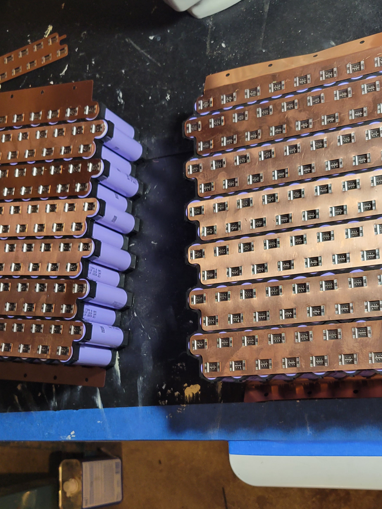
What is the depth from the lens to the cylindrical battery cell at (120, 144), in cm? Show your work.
Edge pixels: (107, 133), (140, 156)
Actual span across the line of sight ≈ 4.0 cm
Span in pixels = √((140 - 107)² + (156 - 133)²) = 40 px
Focal length ≈ 650 px
Depth = focal length × actual span / span in pixels = 650 × 4.0 / 40 = 65.0 cm
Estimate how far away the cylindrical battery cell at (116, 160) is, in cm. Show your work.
Edge pixels: (101, 150), (135, 172)
Actual span across the line of sight ≈ 4.0 cm
Span in pixels = √((135 - 101)² + (172 - 150)²) = 40 px
Depth = focal length × actual span / span in pixels = 650 × 4.0 / 40 = 65.0 cm
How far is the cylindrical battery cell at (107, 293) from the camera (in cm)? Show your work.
Edge pixels: (89, 291), (131, 302)
Actual span across the line of sight ≈ 4.3 cm
Span in pixels = √((131 - 89)² + (302 - 291)²) = 43 px
Depth = focal length × actual span / span in pixels = 650 × 4.3 / 43 = 65.0 cm
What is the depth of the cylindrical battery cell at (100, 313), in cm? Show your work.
Edge pixels: (82, 311), (118, 320)
Actual span across the line of sight ≈ 3.7 cm
Span in pixels = √((118 - 82)² + (320 - 311)²) = 37 px
Depth = focal length × actual span / span in pixels = 650 × 3.7 / 37 = 65.0 cm
